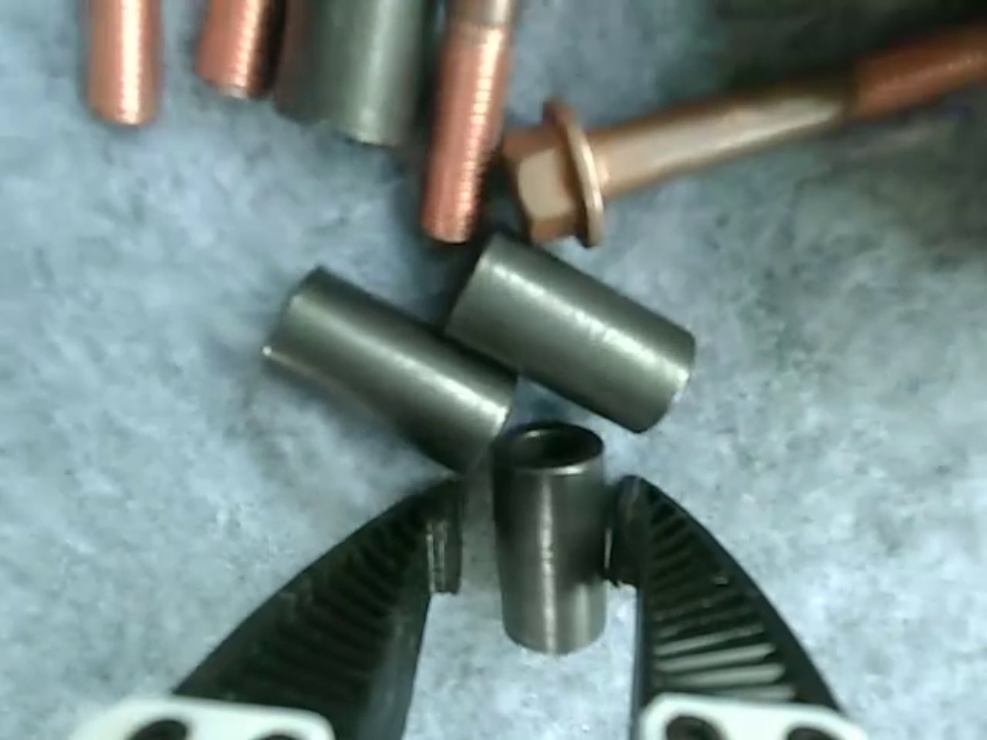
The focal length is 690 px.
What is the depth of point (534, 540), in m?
0.105
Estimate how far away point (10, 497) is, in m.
0.117
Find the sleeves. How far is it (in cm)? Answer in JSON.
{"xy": [571, 330], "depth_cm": 9.6}
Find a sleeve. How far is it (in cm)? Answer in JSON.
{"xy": [549, 578], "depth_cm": 10.6}
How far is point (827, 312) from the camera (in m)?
0.112
